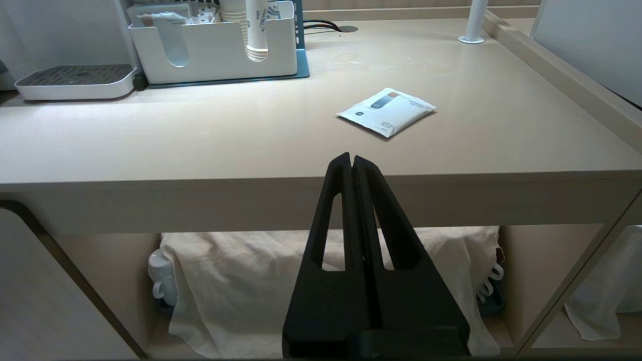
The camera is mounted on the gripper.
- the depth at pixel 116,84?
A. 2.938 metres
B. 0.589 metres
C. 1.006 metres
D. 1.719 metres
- B. 0.589 metres
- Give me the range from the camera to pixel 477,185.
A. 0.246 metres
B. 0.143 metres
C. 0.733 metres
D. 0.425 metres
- D. 0.425 metres
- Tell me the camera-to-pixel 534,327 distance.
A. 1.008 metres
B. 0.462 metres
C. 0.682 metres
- C. 0.682 metres
